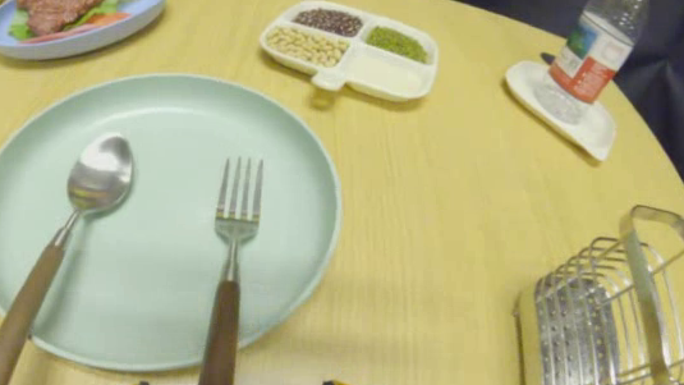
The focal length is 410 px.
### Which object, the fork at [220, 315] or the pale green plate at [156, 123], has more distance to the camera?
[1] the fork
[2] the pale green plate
2

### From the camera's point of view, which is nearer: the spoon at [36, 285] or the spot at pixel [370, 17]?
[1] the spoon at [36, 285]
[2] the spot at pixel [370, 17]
1

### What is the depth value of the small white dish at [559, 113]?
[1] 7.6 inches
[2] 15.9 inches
2

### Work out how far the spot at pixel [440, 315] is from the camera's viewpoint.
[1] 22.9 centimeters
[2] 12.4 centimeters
1

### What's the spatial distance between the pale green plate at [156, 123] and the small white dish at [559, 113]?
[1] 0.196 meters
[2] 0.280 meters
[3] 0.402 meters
3

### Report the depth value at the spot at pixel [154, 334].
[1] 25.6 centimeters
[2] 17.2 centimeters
2

